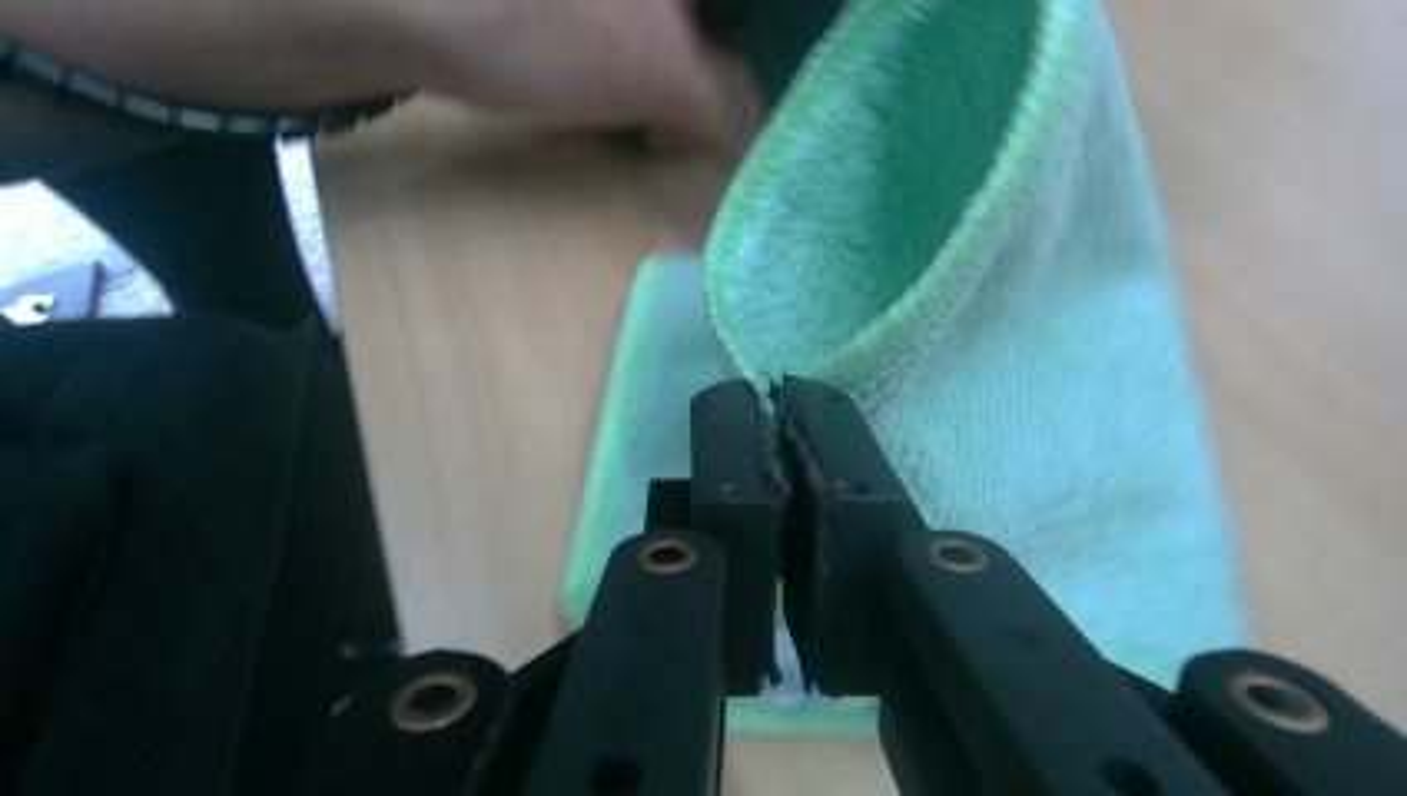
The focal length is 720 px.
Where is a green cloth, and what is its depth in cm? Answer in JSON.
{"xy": [934, 273], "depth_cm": 12.5}
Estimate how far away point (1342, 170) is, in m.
0.220
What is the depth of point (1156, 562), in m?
0.160
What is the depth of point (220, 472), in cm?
21.5
